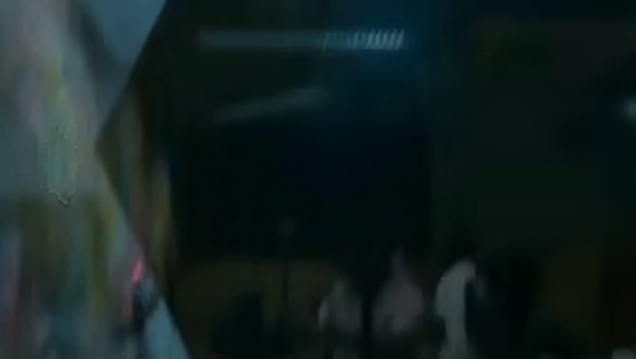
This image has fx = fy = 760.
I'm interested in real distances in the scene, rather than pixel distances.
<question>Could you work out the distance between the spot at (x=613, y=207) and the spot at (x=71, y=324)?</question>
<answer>52.3 centimeters.</answer>
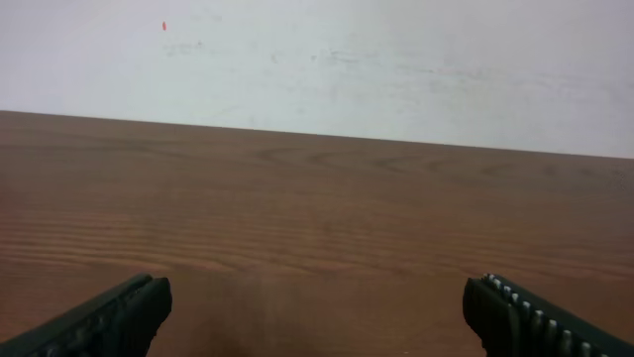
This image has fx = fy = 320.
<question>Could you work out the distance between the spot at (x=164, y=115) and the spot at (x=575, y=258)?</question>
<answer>66.8 centimeters.</answer>
